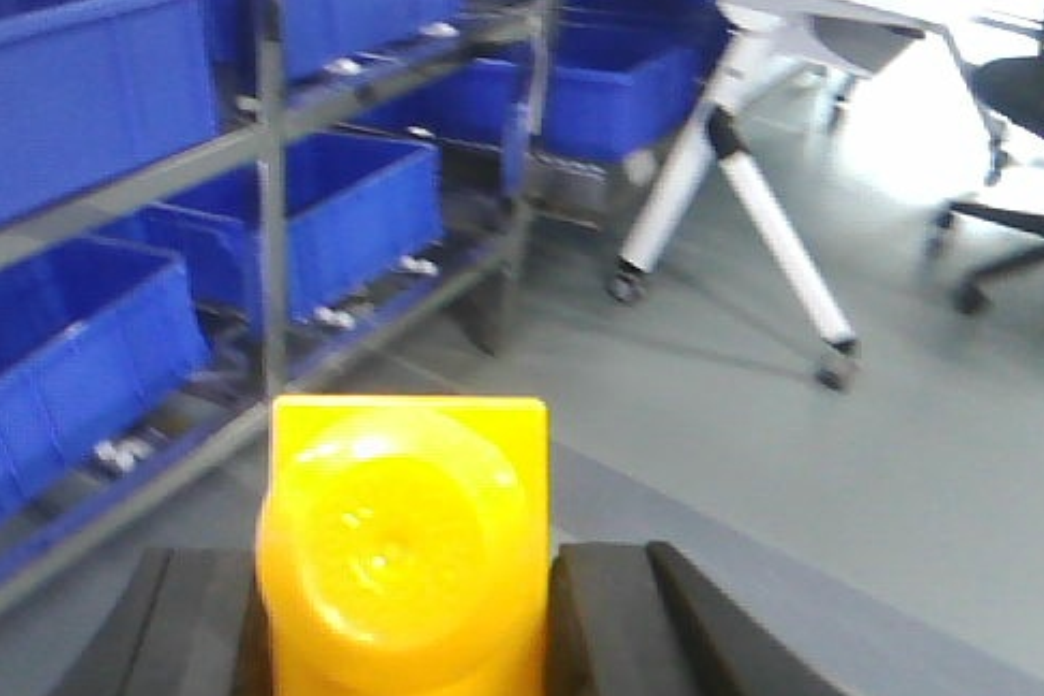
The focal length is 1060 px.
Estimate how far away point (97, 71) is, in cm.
100.6
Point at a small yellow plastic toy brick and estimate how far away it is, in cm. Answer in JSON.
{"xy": [404, 505], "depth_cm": 9.7}
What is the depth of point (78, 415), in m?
1.306
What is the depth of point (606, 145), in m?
1.937
